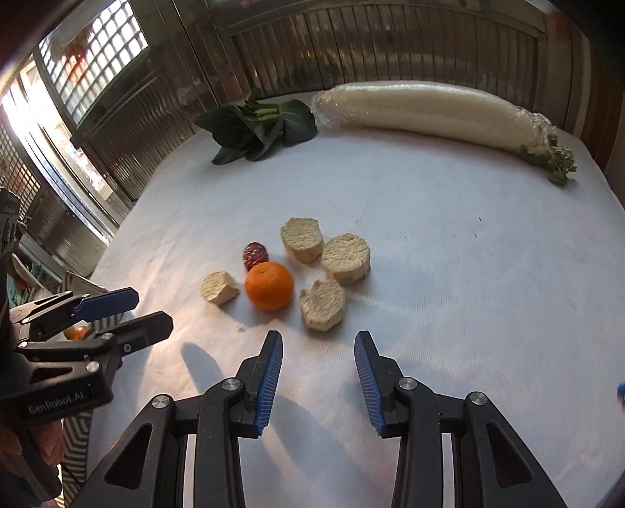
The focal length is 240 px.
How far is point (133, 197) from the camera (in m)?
0.861
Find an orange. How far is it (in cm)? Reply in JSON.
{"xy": [270, 284], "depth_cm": 14.4}
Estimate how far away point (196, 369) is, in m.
0.150
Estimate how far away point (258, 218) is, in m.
0.215
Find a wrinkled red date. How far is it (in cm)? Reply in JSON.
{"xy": [254, 254], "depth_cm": 17.2}
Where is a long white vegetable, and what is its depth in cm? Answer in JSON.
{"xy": [441, 110], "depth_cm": 18.9}
